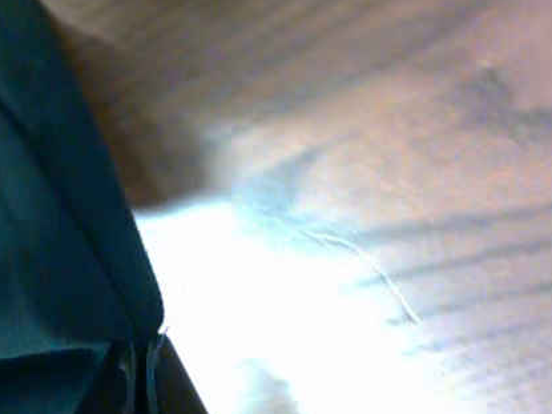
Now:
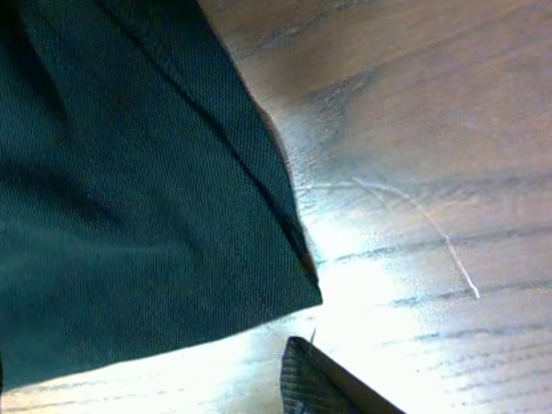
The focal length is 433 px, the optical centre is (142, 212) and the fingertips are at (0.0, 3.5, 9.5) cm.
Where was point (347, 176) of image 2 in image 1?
[302, 230]
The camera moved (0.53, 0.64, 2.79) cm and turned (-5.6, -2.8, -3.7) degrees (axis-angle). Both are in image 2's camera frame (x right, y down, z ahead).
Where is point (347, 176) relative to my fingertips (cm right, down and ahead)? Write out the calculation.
Same point in image 1: (302, 230)
Lens distortion: small
Corrected for the turn = (302, 230) rotated by (5.6, 2.8, 3.7) degrees = (326, 199)
Disparity in y = 199 - 176 = 23 px
Pixels from centre = 199 - 212 = -13 px
Depth = (focal length * move down - pixels from centre * move ahead) / disparity = (433 * 0.64 - (-13) * 2.79) / 23 = (277.12 - (-36.27)) / 23 = 313.39 / 23 = 13.6 cm
Right of the camera = (x - centre x) * depth / focal length = (347 - 142) * 13.6 / 433 = 6.4 cm
Down from the camera = (y - centre y) * depth / focal length = (176 - 212) * 13.6 / 433 = -1.1 cm
Offset = (right, down, depth) - fingertips = (6.4, -1.1, 13.6) - (0.0, 3.5, 9.5) = (6.4, -4.6, 4.1) cm
Between the fingers? no
